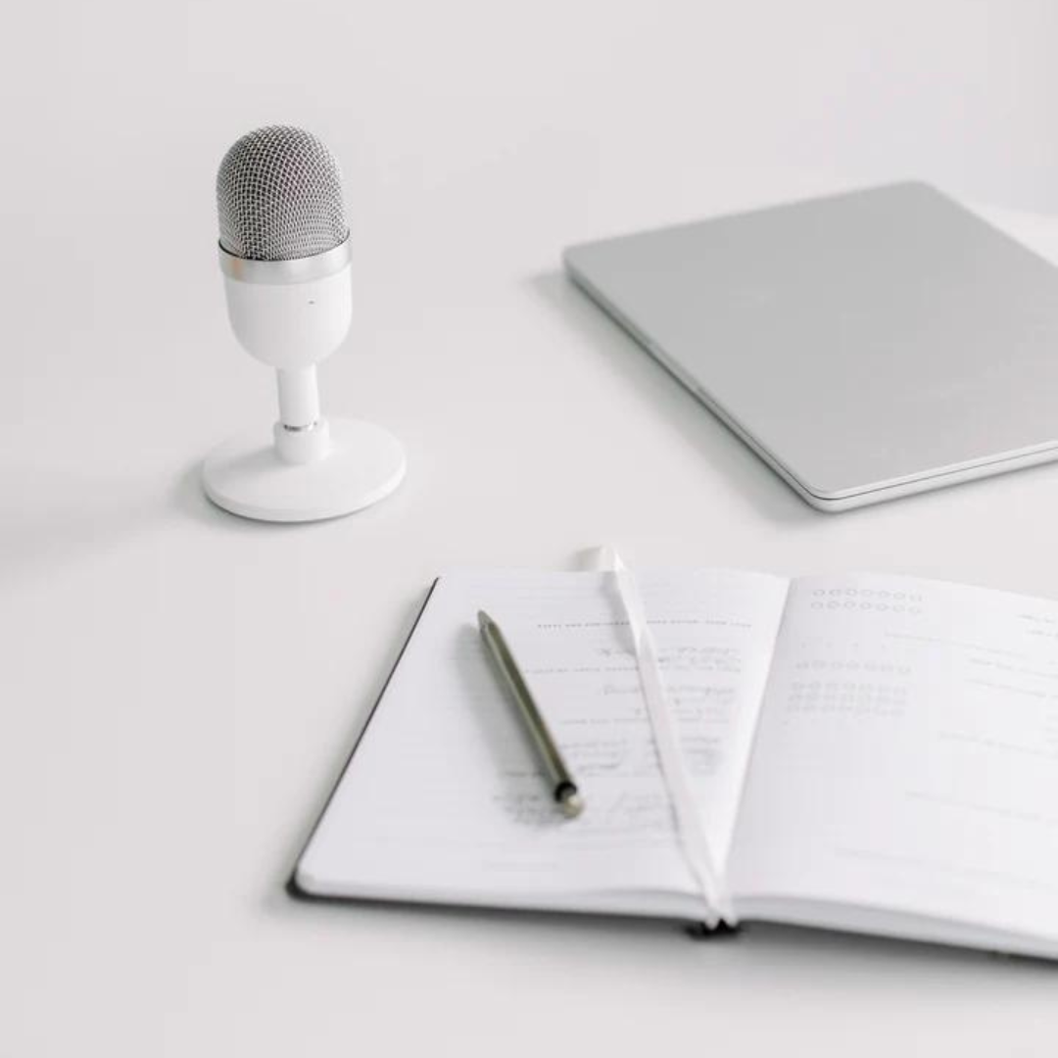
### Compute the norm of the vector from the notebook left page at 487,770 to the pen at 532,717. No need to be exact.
Around 0.03 meters, point to point.

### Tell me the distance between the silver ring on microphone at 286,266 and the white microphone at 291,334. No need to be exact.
Somewhere around 0.03 meters.

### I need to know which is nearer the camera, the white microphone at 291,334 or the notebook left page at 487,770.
Pretty sure it's the notebook left page.

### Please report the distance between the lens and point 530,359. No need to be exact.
Roughly 1.26 meters.

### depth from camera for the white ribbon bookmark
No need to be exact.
I'd estimate 0.93 meters.

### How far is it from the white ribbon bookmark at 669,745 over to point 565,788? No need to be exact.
Best guess: 0.05 meters.

